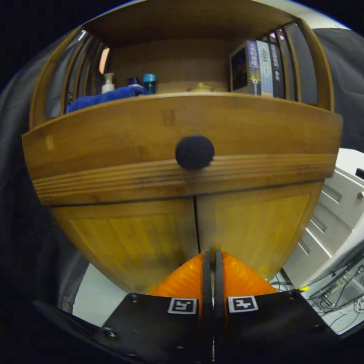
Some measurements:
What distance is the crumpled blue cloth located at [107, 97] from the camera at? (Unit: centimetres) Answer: 29.6 cm
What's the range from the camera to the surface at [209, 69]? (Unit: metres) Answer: 0.497 m
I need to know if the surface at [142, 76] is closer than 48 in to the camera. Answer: yes
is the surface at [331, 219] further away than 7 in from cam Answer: yes
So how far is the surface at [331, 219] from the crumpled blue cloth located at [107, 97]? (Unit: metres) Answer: 0.633 m
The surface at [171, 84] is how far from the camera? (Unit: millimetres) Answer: 523 mm
